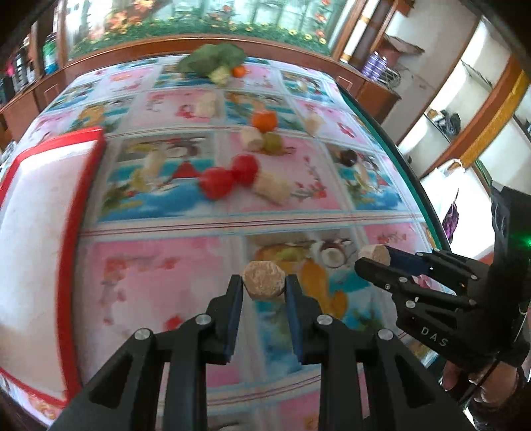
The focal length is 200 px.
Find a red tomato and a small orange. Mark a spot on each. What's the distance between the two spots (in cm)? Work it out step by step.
Red tomato: at (216, 181), depth ≈ 17.4 cm
Small orange: at (264, 120), depth ≈ 23.9 cm
Offset across the image ≈ 10.8 cm
Depth offset = 23.9 - 17.4 = 6.5 cm
Straight-line distance = √(offset across the image² + depth offset²) = √(10.8² + 6.5²) = 12.6 cm
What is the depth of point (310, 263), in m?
0.184
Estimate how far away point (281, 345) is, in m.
0.141
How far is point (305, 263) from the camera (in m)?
0.182
